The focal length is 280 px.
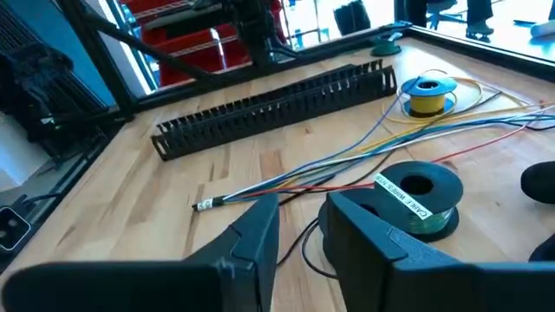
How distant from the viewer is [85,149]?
0.586 meters

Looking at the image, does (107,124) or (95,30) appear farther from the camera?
(107,124)

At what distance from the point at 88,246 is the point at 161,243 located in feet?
0.333

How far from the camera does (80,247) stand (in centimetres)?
32.8

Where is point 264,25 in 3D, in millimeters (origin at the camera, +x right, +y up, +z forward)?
(-31, 309, 658)

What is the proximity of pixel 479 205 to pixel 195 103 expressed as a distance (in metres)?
0.592

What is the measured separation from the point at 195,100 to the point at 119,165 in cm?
27.0

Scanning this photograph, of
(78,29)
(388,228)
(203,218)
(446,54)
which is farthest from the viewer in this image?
(78,29)

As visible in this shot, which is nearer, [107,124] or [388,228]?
[388,228]

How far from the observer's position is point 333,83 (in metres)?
0.435

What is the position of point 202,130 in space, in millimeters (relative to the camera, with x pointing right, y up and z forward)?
(-118, 42, 443)

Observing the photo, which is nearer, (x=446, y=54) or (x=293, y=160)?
(x=293, y=160)

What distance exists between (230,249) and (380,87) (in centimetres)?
43.9

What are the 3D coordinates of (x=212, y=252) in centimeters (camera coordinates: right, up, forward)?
(-1.4, -2.1, 6.0)

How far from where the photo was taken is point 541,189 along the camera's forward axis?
0.729 ft

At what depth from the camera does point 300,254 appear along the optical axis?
0.809 ft

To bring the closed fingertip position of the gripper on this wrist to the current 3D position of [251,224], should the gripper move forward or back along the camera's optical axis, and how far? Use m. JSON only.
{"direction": "back", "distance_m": 0.034}

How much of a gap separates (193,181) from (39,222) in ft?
0.751

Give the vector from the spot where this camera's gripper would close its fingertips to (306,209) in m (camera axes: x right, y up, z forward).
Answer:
(0.020, -0.035, 0.180)

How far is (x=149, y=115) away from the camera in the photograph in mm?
679

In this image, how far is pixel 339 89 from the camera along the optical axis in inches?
17.27

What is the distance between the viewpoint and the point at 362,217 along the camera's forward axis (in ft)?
0.265

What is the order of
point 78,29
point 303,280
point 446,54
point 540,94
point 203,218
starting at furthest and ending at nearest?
point 78,29 > point 446,54 > point 540,94 > point 203,218 > point 303,280

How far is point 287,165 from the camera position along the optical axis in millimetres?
362

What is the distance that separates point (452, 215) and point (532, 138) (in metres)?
0.148

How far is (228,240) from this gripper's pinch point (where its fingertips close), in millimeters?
49

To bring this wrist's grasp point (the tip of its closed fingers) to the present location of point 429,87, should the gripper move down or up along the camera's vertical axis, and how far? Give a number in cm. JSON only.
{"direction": "up", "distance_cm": 11.3}
